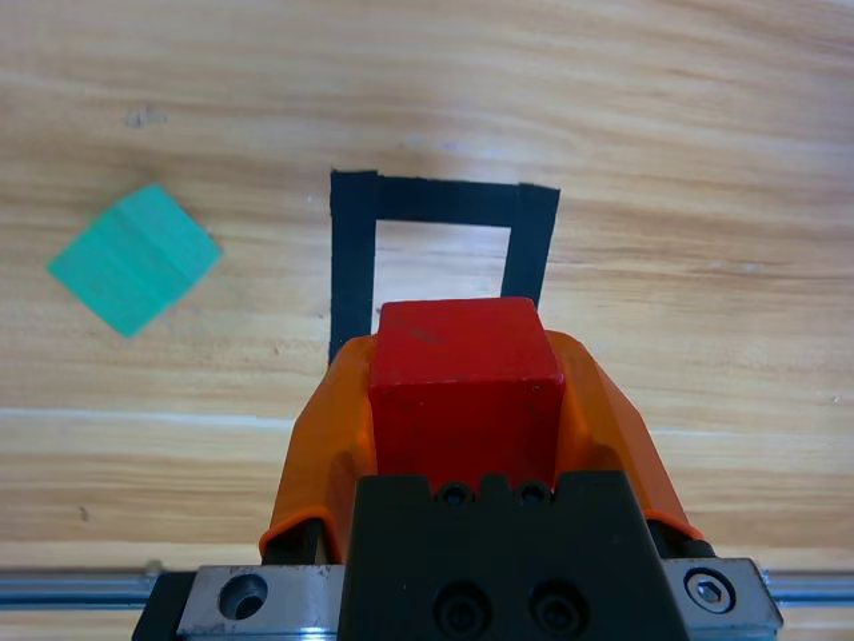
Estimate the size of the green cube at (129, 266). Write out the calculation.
Actual size ≈ 5.4 cm
Endpoints: (87, 306), (186, 214)
Apparent size = sqrt((186 - 87)^2 + (306 - 214)^2) = 135 px
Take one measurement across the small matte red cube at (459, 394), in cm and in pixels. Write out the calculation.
Actual size ≈ 3.9 cm
Endpoints: (370, 398), (562, 390)
Apparent size = sqrt((562 - 370)^2 + (398 - 390)^2) = 192 px
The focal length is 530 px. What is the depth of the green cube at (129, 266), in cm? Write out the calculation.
Depth = focal length * actual size / apparent size = 530 * 5.4 / 135 = 21.2 cm
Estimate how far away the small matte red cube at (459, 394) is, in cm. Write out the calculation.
Depth = focal length * actual size / apparent size = 530 * 3.9 / 192 = 10.8 cm
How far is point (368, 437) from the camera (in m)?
0.105
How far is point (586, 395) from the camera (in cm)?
10.7
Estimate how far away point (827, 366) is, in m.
0.289
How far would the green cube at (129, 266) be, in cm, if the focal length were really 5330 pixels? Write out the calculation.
Depth = focal length * actual size / apparent size = 5330 * 5.4 / 135 = 213.2 cm
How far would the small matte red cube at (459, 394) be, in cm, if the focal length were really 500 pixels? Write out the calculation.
Depth = focal length * actual size / apparent size = 500 * 3.9 / 192 = 10.2 cm
